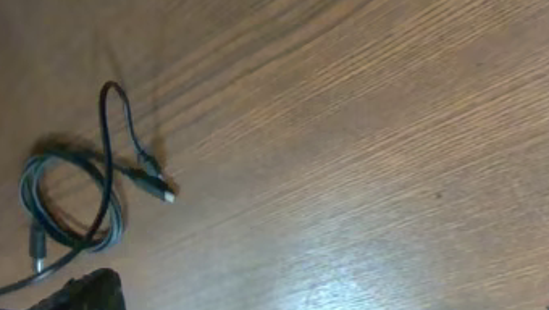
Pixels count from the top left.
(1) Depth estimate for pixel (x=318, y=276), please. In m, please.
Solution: 0.358 metres
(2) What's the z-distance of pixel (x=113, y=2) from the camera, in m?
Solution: 0.325 metres
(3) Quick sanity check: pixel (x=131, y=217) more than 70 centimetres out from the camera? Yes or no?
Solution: no
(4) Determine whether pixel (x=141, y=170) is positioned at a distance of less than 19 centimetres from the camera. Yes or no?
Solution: no
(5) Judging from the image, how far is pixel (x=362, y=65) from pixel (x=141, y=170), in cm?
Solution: 18.4 centimetres
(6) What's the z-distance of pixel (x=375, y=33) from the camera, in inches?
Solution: 10.3 inches
